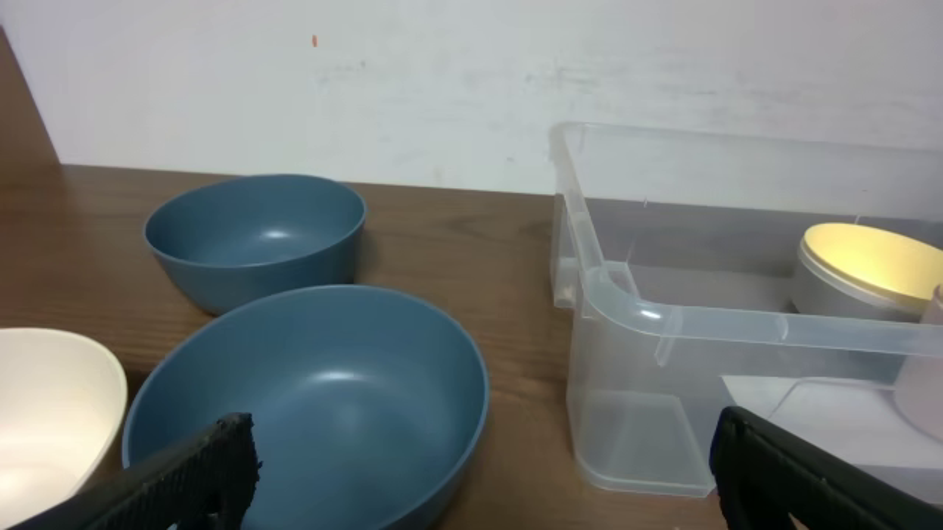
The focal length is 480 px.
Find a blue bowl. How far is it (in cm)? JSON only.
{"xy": [254, 237], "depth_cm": 46.1}
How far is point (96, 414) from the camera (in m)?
0.251
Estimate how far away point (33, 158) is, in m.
0.582
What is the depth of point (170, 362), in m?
0.243
